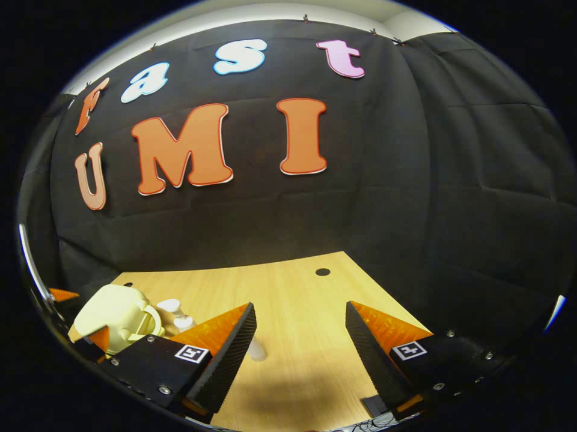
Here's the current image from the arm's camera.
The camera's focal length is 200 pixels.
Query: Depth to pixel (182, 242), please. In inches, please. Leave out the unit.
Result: 25.9
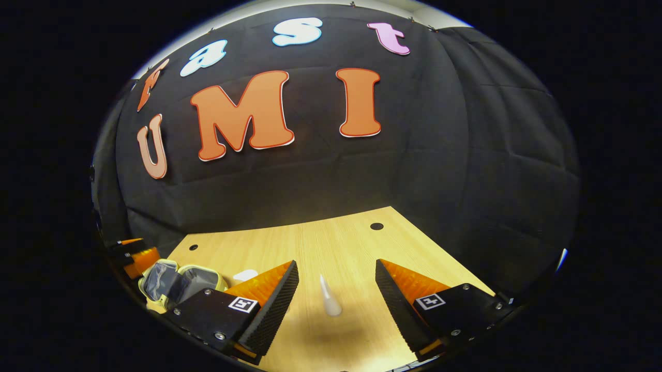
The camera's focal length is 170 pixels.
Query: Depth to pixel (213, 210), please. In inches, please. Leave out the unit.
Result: 22.7
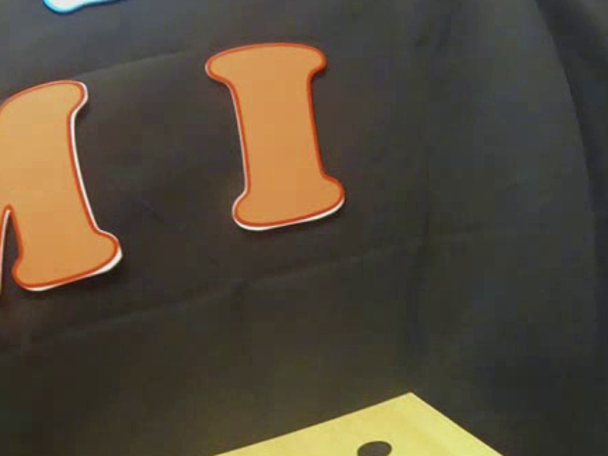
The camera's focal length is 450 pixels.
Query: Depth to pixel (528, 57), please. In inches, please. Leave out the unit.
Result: 24.9
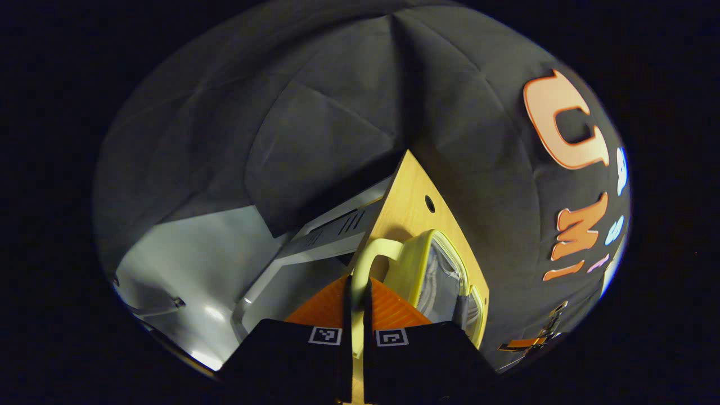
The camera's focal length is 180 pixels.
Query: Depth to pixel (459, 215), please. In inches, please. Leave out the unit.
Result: 25.1
